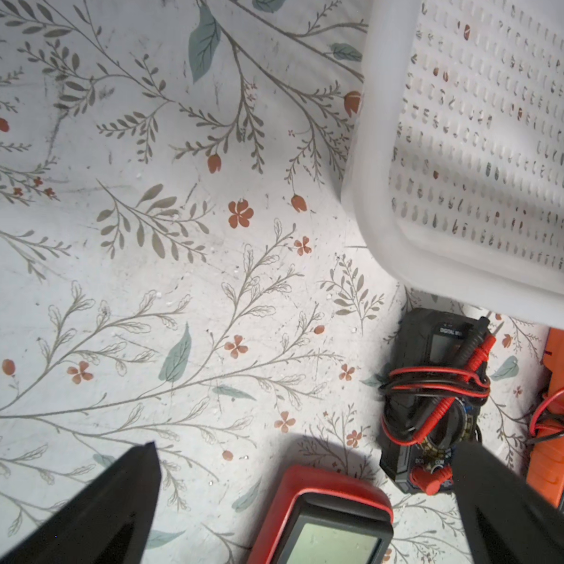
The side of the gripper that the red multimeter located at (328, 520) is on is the right.
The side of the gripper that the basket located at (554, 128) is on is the right.
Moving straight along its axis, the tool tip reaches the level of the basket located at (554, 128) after 23 centimetres.
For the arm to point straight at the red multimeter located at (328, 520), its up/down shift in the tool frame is 13 centimetres down.
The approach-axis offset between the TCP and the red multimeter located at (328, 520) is 5 centimetres.
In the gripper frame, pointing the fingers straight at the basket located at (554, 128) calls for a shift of 21 centimetres right and 8 centimetres up.
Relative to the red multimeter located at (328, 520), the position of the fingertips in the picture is higher.
